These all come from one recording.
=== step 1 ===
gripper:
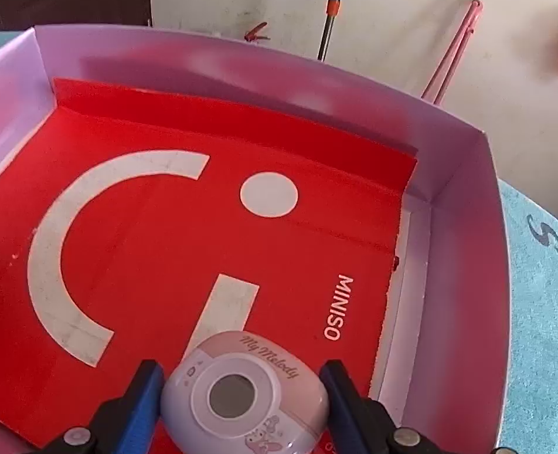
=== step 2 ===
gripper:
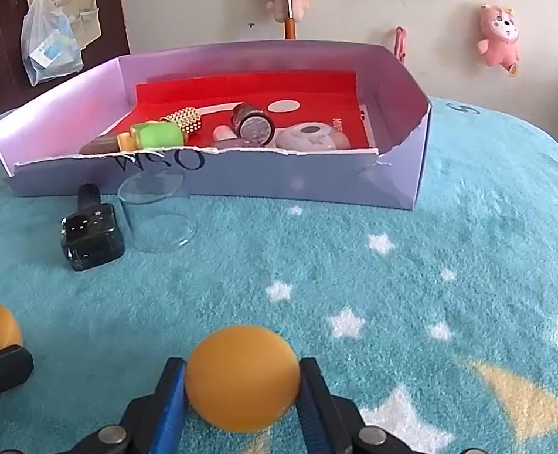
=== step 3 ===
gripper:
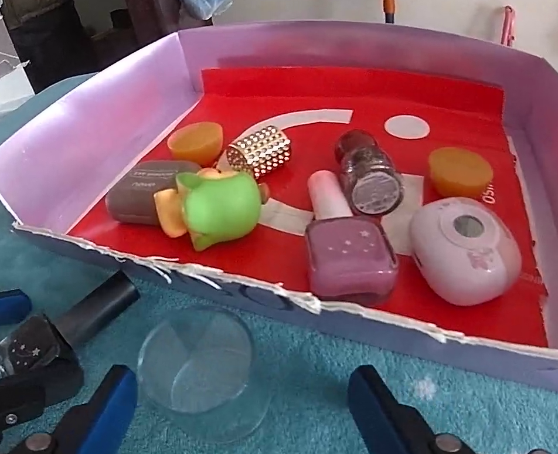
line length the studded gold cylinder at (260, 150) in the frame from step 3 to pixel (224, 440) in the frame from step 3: 0.146 metres.
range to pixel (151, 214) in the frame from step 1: 0.184 metres.
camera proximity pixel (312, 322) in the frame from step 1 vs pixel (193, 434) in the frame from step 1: Pixel (193, 434) in the frame from step 1.
